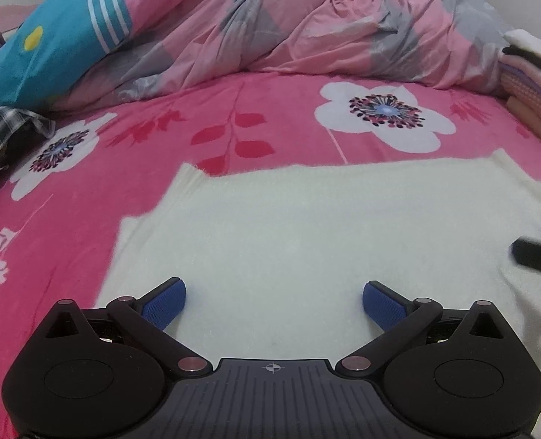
Input: From this vantage point, how far off is the cream garment located at column 310, row 235 (cm)?
Output: The camera is 17.2 cm from the cream garment located at column 310, row 235.
Input: Find the distance between the surface at column 449, row 199 and the camera. I need it in cm.
Output: I'd estimate 18.7 cm.
Input: Estimate the real-world distance between the cream garment located at column 310, row 235 and the surface at column 240, row 221. I need it in cm.
Output: Straight line: 4.8 cm.
Input: Judging from the image, how far is the surface at column 416, row 78 from the surface at column 171, row 102 (cm)?
Output: Around 49.0 cm.
